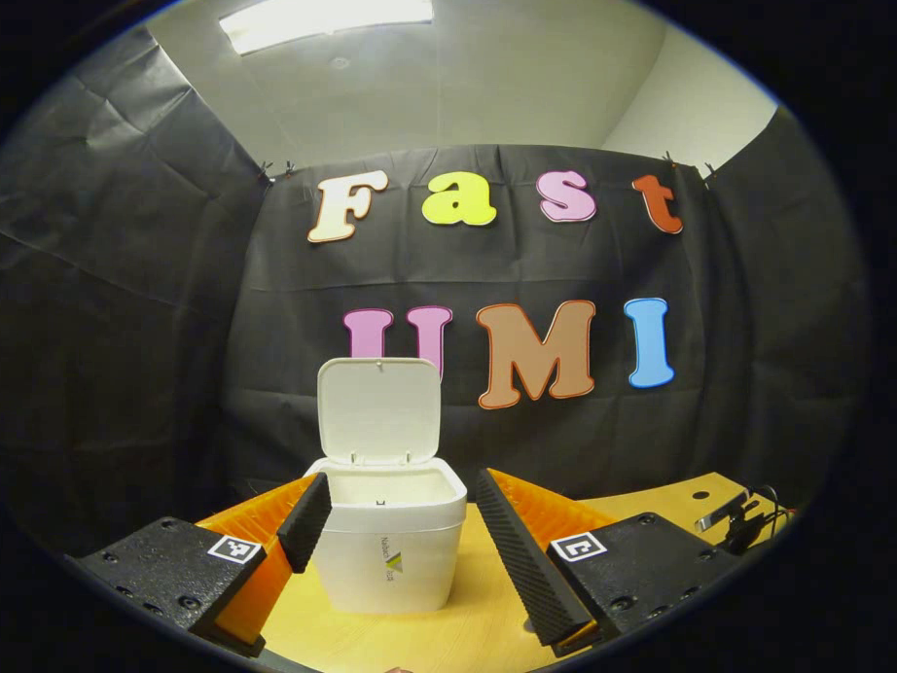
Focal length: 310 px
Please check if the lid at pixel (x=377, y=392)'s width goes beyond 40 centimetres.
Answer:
No
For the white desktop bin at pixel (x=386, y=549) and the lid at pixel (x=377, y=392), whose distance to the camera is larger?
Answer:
The lid
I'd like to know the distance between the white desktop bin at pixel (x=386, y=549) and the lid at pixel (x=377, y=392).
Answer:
262 millimetres
